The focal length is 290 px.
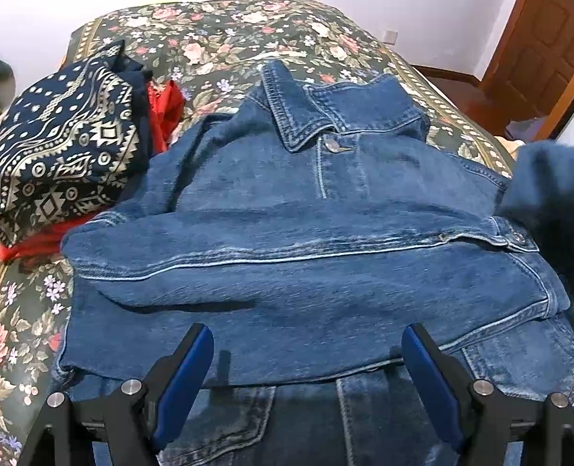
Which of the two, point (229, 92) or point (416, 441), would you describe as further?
point (229, 92)

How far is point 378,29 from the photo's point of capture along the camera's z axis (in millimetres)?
1301

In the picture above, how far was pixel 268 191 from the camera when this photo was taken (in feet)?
0.795

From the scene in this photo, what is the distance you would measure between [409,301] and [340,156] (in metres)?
0.163

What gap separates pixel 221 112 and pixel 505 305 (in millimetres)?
316

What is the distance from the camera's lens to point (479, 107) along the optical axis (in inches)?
58.49

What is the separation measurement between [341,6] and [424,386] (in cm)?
165.2

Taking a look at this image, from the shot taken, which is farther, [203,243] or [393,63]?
[393,63]

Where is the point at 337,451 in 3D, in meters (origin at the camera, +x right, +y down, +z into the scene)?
(0.020, 0.094, 0.099)

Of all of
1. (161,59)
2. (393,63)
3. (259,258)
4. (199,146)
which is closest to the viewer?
(259,258)

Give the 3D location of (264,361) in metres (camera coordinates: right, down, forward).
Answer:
(-0.013, 0.067, 0.143)

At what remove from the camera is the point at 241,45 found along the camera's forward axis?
1.491 feet

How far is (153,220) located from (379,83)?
28.5cm

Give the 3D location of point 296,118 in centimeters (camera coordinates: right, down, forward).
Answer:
(0.8, -10.8, 26.1)

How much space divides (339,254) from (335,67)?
0.302 metres

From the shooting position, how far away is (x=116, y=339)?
17.3cm

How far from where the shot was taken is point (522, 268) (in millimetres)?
170

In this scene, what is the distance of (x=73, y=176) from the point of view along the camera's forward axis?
0.194m

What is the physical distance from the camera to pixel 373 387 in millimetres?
124

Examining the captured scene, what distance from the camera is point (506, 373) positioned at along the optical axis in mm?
118

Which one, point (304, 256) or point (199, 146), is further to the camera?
point (199, 146)

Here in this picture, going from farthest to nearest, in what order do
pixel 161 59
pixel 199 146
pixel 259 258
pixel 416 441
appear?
pixel 161 59, pixel 199 146, pixel 259 258, pixel 416 441

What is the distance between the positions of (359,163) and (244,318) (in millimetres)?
180
